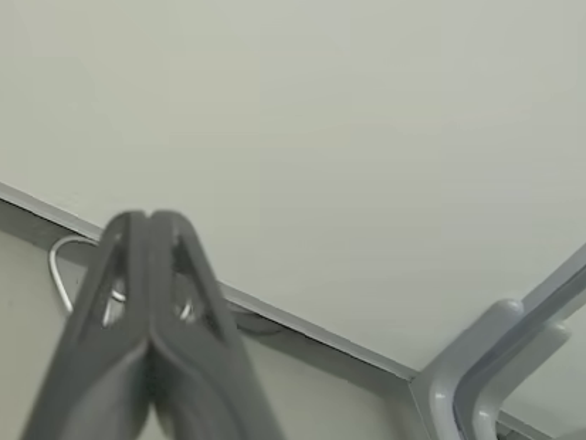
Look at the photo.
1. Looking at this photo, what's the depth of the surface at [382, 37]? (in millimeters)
about 718 mm
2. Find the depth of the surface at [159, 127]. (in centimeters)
about 74.8 cm
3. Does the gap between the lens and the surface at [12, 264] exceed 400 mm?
yep
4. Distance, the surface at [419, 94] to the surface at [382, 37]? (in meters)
about 0.078 m
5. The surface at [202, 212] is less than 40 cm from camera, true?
nope
